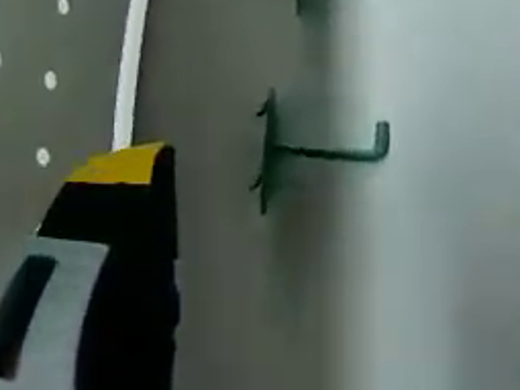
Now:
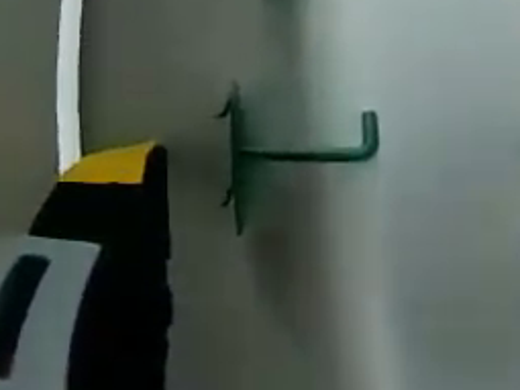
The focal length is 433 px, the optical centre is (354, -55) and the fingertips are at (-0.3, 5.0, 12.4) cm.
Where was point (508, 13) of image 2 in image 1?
[516, 44]
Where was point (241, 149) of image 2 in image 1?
[274, 144]
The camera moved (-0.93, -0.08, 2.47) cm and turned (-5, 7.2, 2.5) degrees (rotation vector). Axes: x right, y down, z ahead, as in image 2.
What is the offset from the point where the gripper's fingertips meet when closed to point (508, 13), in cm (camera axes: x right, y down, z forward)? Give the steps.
Same point in image 1: (516, 44)
Lens distortion: noticeable, but triangulation still works here
Without the rotation = (516, 44) rotated by (5, -7.2, -2.5) degrees = (458, -4)
Shift in x = 458 − 508 = -50 px
Pixels from centre = 458 − 354 = 104 px
Depth = (focal length × move right − pixels from centre × move ahead) / shift = (433 × (-0.93) − 104 × 2.47) / (-50) = (-402.69 − 256.88) / (-50) = -659.57 / (-50) = 13.2 cm
Right of the camera ≈ 5.0 cm
Down from the camera ≈ 2.2 cm
From the fingertips = (right, down, depth) − fingertips = (5.0, 2.2, 13.2) − (-0.3, 5.0, 12.4) = (5.3, -2.8, 0.8) cm
Between the fingers? no
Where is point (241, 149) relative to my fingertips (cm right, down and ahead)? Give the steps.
Same point in image 1: (274, 144)
Lens distortion: noticeable, but triangulation still works here
Without the rotation = (274, 144) rotated by (5, -7.2, -2.5) degrees = (228, 109)
Shift in y = 109 − 149 = -40 px
Pixels from centre = 109 − (-55) = 164 px
Depth = (focal length × move down − pixels from centre × move ahead) / shift = (433 × (-0.08) − 164 × 2.47) / (-40) = (-34.64 − 405.08) / (-40) = -439.72 / (-40) = 11.0 cm
Right of the camera ≈ -3.2 cm
Down from the camera ≈ 5.8 cm
From the fingertips = (right, down, depth) − fingertips = (-3.2, 5.8, 11.0) − (-0.3, 5.0, 12.4) = (-2.9, 0.8, -1.4) cm
Between the fingers? maybe
